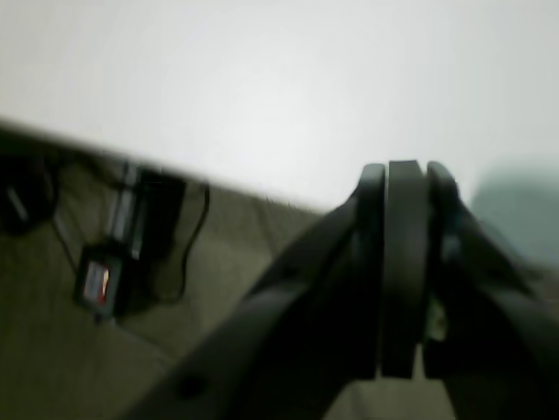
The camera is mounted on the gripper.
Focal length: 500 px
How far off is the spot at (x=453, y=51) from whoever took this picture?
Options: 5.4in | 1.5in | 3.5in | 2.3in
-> 5.4in
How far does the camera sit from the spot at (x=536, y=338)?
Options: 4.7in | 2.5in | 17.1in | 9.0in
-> 2.5in
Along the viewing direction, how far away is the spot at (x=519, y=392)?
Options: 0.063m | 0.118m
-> 0.063m
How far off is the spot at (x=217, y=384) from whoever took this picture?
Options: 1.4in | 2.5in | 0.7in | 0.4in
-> 2.5in
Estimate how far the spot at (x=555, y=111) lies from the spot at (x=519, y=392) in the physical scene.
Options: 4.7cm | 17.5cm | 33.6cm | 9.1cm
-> 9.1cm
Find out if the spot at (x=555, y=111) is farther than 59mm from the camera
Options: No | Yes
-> Yes
